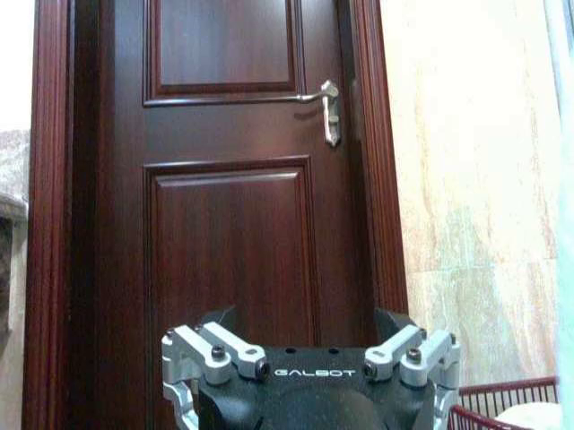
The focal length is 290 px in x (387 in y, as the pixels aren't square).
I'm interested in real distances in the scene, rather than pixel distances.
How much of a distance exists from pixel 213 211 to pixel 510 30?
0.91 m

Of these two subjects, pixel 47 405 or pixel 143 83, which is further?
pixel 143 83

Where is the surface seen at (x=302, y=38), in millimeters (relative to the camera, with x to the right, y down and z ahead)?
(31, -394, 851)

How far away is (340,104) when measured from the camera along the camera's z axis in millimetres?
828

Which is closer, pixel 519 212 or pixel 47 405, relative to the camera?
pixel 47 405

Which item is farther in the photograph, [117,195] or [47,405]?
[117,195]

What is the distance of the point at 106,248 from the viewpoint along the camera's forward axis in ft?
2.37

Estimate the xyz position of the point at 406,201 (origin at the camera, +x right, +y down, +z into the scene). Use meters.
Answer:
(0.285, -0.032, 0.723)

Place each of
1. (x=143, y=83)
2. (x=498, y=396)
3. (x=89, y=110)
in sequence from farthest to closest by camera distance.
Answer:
(x=143, y=83) > (x=89, y=110) > (x=498, y=396)

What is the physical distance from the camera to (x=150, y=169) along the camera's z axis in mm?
760

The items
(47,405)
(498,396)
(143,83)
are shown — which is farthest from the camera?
(143,83)

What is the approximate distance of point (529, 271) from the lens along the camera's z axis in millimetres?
737

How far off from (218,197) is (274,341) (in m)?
0.32

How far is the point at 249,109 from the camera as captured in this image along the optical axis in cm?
80.9

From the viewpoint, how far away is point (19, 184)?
615 millimetres

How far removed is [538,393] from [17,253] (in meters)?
1.14

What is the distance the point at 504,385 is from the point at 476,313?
12.5 centimetres

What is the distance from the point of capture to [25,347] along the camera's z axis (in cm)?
58.1

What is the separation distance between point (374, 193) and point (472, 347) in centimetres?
36.0

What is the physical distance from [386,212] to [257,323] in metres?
0.38

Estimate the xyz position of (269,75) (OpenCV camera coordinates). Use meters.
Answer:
(-0.065, -0.304, 0.828)

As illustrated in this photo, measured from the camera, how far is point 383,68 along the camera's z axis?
2.417ft

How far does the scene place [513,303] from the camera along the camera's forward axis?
72.0 cm
